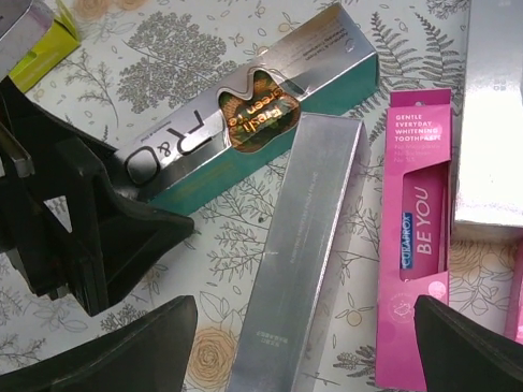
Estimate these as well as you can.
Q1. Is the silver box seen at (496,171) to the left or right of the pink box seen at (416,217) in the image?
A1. right

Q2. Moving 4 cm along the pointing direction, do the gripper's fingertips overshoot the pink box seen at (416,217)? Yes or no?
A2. no

